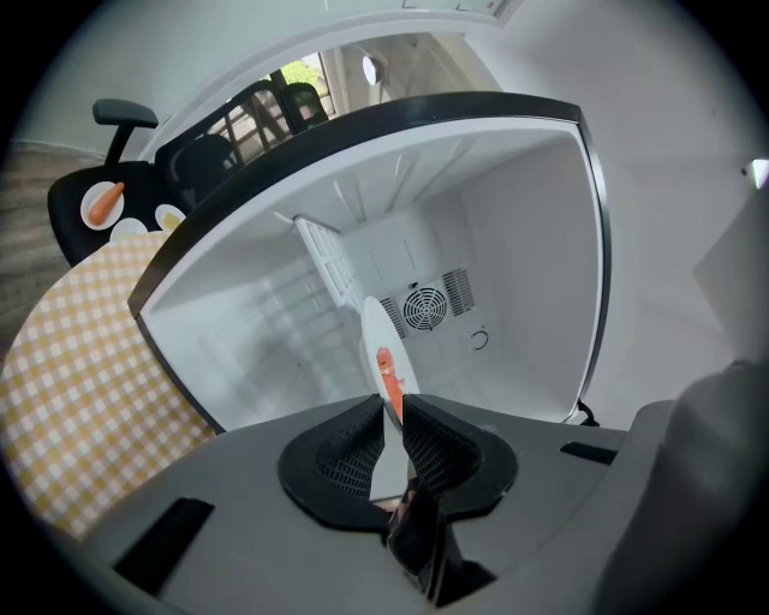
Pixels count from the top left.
**Question:** Planning a pinch grasp: is the round fan vent located at (425,306) narrower than the 0.05 m finger gap? Reply YES or NO.
**Answer:** NO.

**Question:** Tell me the distance from the viewpoint to the round fan vent located at (425,306). Answer in a sentence.
**Answer:** The camera sees the round fan vent located at (425,306) at a depth of 0.319 m.

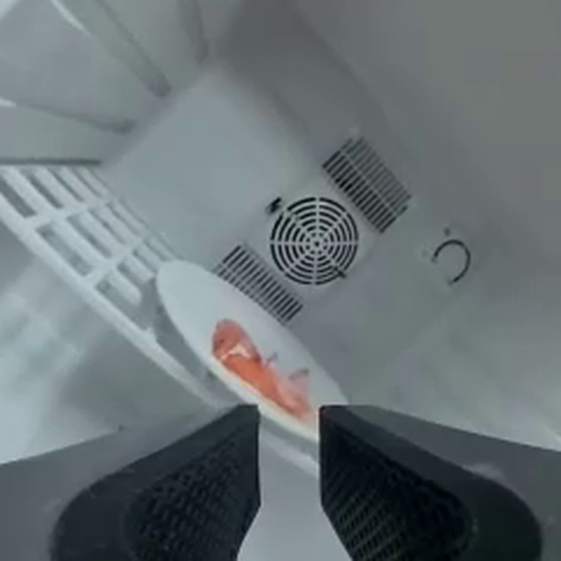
**Question:** Tell me the distance from the viewpoint to the round fan vent located at (315,236). Answer in a sentence.
**Answer:** The camera sees the round fan vent located at (315,236) at a depth of 0.311 m.

